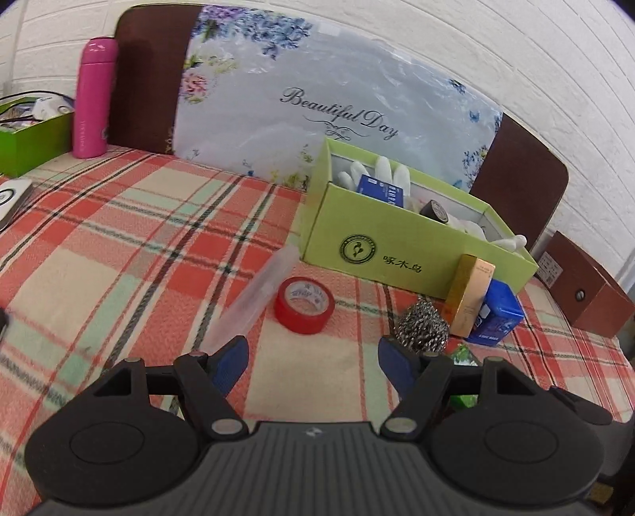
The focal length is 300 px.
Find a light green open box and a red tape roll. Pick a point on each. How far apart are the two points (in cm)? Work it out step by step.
Light green open box: at (401, 242), depth ≈ 27.2 cm
Red tape roll: at (304, 305), depth ≈ 22.6 cm
Difference in the image plane ≈ 10.5 cm
Depth difference = 27.2 - 22.6 = 4.6 cm
Total distance = √(difference in the image plane² + depth difference²) = √(10.5² + 4.6²) = 11.5 cm
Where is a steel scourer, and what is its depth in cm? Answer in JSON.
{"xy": [423, 326], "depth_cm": 22.1}
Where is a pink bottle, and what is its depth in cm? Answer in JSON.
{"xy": [93, 97], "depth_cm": 29.4}
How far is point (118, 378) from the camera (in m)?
0.075
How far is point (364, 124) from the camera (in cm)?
38.4
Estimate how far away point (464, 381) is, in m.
0.084
